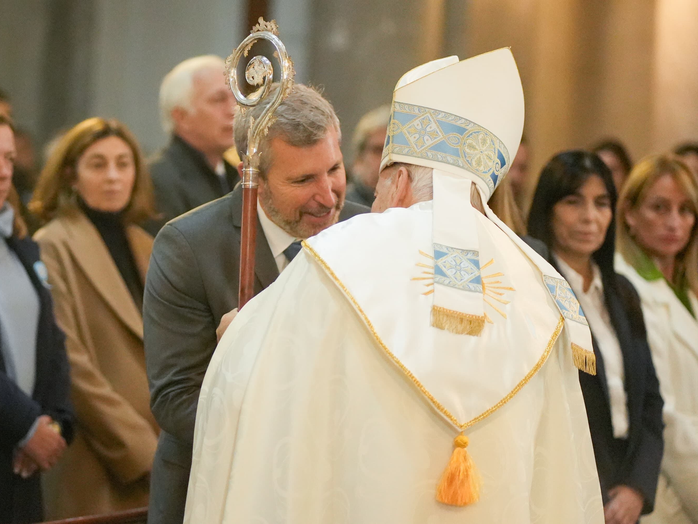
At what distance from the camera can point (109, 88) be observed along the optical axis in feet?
31.4

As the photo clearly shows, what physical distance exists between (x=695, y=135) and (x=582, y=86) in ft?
3.65

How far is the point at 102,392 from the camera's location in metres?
7.47

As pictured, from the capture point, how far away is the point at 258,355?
154 inches

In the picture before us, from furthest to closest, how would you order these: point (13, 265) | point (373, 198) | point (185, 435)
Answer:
point (373, 198) → point (13, 265) → point (185, 435)

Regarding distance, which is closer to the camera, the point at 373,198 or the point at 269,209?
the point at 269,209

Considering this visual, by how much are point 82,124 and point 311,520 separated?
14.6 feet

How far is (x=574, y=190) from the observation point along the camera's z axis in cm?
739

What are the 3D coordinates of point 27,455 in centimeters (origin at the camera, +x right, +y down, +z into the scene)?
(-118, 71, 660)

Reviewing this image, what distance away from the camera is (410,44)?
11944 mm

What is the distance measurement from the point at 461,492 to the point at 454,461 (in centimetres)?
8

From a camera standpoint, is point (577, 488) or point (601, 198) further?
point (601, 198)

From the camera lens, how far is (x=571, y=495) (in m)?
4.17

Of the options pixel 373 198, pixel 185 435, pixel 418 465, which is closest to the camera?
pixel 418 465

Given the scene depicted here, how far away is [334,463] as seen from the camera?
391 centimetres

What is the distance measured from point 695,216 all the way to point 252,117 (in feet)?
12.8

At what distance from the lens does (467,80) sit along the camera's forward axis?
4.50 metres

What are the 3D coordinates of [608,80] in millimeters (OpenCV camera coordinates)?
(2040, -1429, 14121)

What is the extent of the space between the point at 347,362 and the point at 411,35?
825cm

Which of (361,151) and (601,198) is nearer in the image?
(601,198)

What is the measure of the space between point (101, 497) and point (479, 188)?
3671mm

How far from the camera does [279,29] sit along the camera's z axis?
10.5 meters

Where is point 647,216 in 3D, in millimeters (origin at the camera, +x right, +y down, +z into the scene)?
(1382, -212, 8302)
